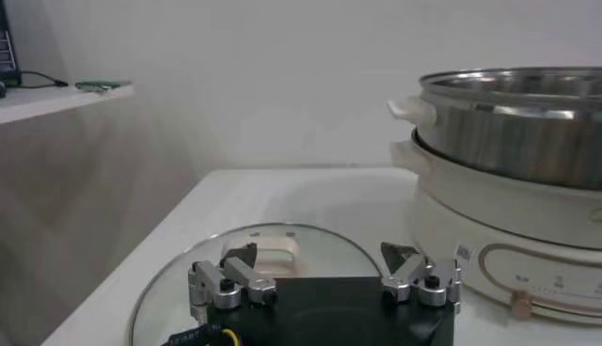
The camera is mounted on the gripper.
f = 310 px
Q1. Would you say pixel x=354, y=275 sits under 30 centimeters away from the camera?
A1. Nope

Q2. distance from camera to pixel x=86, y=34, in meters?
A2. 0.665 meters, roughly.

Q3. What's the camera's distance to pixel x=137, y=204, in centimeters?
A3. Looks like 82.1 centimeters.

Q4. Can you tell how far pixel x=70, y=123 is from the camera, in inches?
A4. The camera is 29.5 inches from pixel x=70, y=123.

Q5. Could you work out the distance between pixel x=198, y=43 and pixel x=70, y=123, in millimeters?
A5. My estimate is 393 millimeters.

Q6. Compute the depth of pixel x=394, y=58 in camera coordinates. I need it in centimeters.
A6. About 62.3 centimeters.

